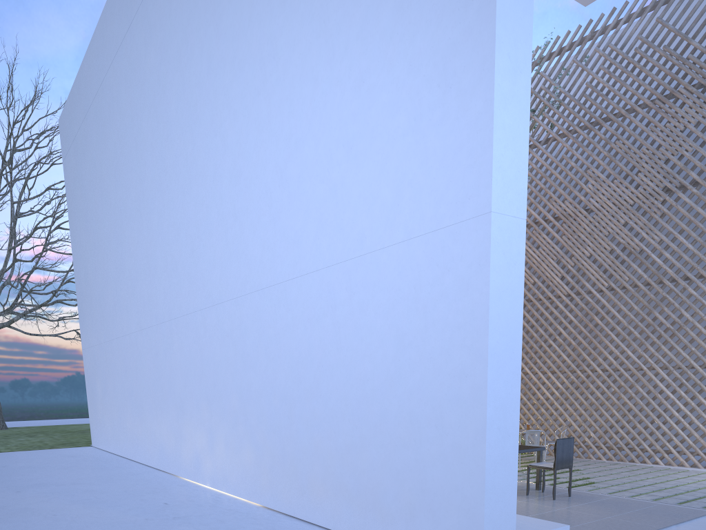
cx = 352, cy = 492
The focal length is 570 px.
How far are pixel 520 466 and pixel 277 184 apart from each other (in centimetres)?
335

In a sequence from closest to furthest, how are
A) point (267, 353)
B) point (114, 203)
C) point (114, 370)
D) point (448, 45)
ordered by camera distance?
point (448, 45), point (267, 353), point (114, 203), point (114, 370)

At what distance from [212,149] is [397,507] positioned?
288 cm

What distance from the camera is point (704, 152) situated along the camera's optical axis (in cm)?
479

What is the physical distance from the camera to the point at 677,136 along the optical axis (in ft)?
16.2

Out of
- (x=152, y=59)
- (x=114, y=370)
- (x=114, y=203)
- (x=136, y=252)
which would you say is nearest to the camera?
(x=152, y=59)

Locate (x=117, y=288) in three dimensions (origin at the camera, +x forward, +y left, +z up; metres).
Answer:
(6.19, 2.57, 2.23)

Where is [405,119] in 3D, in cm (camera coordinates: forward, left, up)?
(230, -21, 151)

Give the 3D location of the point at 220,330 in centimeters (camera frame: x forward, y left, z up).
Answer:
(407, 95, 116)

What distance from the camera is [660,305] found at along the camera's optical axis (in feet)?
17.1

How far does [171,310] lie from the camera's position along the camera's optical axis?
4867mm

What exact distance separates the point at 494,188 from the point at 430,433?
929mm

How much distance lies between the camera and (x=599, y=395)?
574 centimetres

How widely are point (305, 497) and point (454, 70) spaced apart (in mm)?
2123

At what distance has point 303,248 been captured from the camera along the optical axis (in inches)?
120

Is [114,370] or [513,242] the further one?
[114,370]

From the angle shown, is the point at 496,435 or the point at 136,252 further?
the point at 136,252

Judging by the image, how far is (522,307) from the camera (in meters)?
2.17

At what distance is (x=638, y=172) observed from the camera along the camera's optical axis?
5246mm

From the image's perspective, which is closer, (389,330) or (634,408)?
(389,330)

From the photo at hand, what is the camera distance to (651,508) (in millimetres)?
3534

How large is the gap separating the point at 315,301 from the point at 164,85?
2.82 m

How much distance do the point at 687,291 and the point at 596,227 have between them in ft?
4.37
